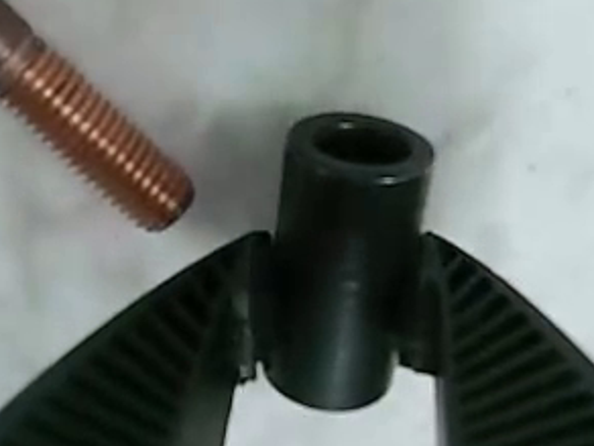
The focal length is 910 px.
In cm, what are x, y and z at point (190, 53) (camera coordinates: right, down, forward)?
(-1.6, -2.5, 13.3)

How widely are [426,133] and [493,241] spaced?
2.2cm

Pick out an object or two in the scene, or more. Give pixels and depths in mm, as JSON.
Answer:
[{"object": "clamped sleeve", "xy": [348, 257], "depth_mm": 123}]

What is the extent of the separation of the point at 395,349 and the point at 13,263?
6.2 centimetres

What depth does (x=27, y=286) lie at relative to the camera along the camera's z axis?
0.492ft

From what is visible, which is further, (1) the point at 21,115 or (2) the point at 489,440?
(1) the point at 21,115

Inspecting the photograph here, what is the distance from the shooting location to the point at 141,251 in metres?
0.148

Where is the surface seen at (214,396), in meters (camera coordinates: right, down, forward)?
(-0.010, 0.021, 0.118)

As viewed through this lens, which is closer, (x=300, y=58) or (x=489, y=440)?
(x=489, y=440)

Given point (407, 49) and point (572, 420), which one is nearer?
point (572, 420)

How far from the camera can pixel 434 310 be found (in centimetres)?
11.8

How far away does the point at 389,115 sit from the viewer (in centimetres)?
13.7

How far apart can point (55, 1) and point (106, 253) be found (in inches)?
1.61

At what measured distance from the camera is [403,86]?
135mm

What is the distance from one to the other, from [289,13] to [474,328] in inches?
2.04

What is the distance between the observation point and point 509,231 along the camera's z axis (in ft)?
0.478

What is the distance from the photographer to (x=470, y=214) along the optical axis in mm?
145

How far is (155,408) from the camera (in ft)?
0.337
